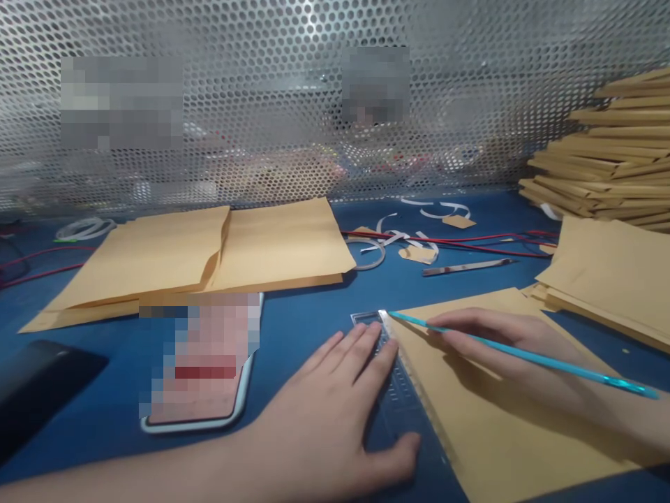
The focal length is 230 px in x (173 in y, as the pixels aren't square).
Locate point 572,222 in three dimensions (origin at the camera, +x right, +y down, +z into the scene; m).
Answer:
(0.347, -0.058, 0.336)

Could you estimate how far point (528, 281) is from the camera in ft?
0.951

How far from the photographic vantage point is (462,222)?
1.335 feet

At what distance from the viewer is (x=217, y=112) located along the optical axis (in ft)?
1.722

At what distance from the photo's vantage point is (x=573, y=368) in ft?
0.512

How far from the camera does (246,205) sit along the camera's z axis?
1.624 feet

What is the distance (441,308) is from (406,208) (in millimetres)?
285

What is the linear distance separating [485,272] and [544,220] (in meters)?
0.204

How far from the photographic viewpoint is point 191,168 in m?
0.559

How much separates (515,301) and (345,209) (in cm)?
34.3

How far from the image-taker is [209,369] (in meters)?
0.244

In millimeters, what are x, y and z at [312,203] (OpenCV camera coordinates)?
(-47, -132, 462)

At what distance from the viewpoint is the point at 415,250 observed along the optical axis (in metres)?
0.357

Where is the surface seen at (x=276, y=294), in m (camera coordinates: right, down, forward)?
(-0.078, 0.076, 0.301)

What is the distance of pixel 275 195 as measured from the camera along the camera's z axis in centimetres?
49.9
